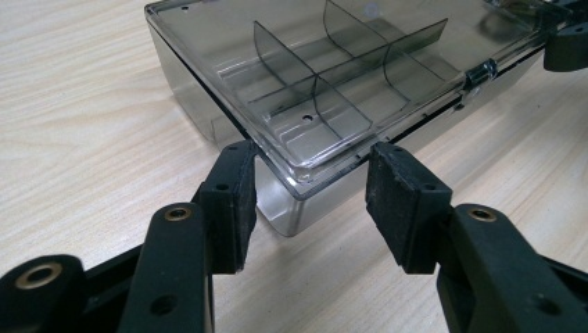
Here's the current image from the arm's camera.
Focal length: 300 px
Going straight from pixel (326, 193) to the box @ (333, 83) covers 3.7 in.
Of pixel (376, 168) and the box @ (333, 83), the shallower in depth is pixel (376, 168).
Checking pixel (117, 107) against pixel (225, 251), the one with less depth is pixel (225, 251).
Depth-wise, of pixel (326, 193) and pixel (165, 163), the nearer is pixel (326, 193).
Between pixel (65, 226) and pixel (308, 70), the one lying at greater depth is pixel (308, 70).
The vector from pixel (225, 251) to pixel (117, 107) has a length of 5.4 in.
